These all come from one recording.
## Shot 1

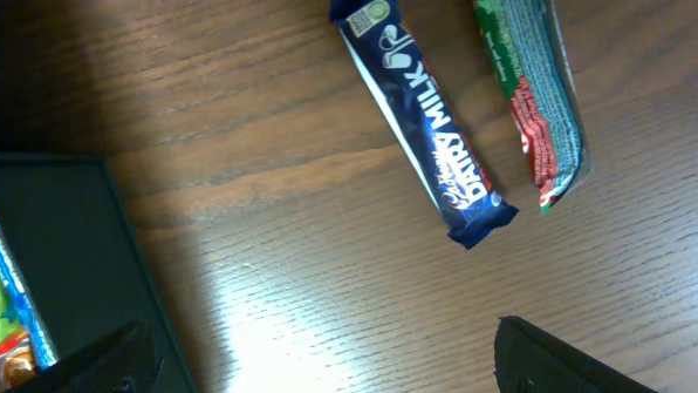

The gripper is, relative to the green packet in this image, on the left.
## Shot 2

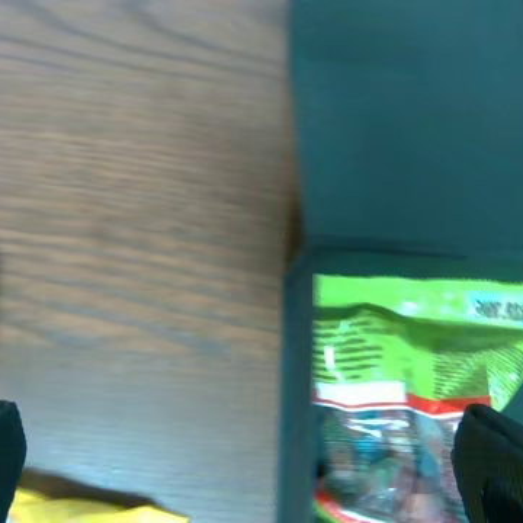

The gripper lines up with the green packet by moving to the right.
